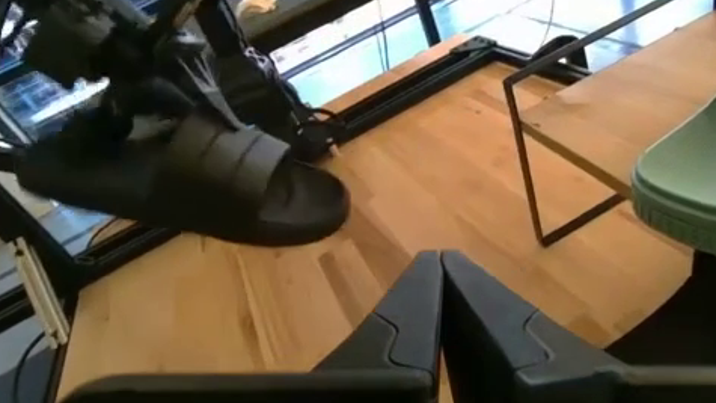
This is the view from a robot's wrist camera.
**Question:** Please tell me the depth of pixel (638, 76) as seen from the camera.
**Answer:** 33.7 cm

**Question:** Please tell me the depth of pixel (654, 169) as seen from the camera.
**Answer:** 22.4 cm

**Question:** Please tell me the depth of pixel (647, 162) as seen from the camera.
**Answer:** 22.9 cm

